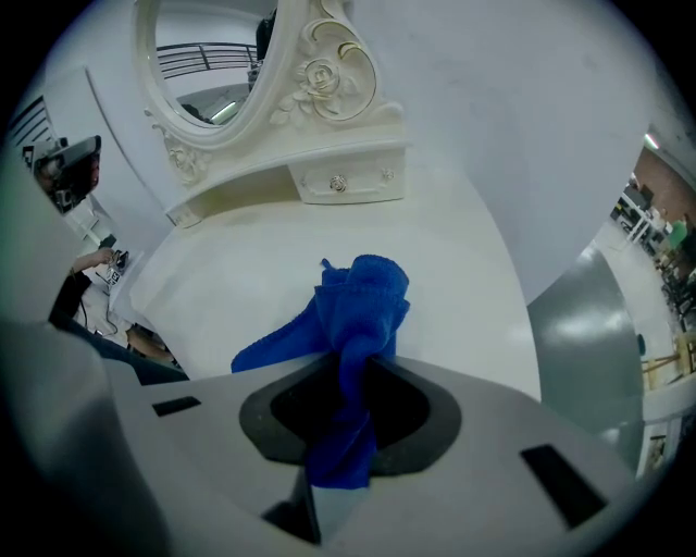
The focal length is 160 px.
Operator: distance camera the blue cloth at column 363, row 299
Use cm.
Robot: 10.2 centimeters
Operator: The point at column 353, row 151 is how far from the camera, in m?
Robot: 0.167 meters
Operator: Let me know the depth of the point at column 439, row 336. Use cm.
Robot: 11.3 centimeters
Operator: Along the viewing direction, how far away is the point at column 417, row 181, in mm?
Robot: 254 millimeters
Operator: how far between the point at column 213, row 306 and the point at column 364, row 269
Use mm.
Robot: 202 millimeters
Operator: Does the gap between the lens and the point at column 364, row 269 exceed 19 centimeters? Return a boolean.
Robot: false
